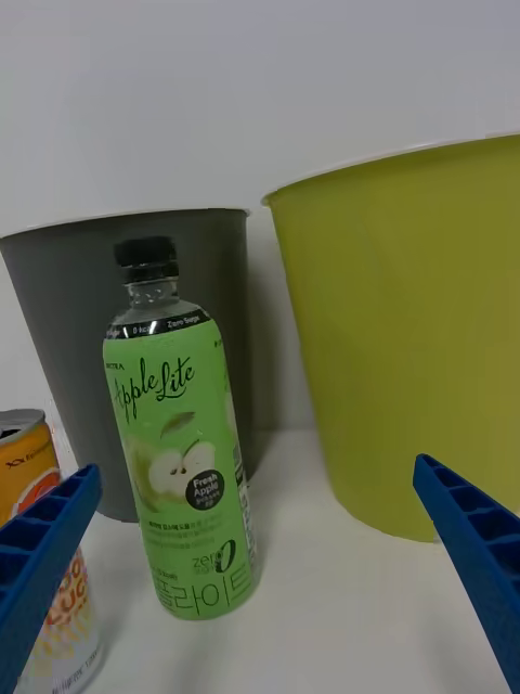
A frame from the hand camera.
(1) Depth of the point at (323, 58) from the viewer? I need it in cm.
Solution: 35.3cm
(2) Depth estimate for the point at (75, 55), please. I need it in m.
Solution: 0.395m
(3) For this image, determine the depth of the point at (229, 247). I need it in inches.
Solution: 12.4in
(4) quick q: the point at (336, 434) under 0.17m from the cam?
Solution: no
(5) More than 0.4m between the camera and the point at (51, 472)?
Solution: no
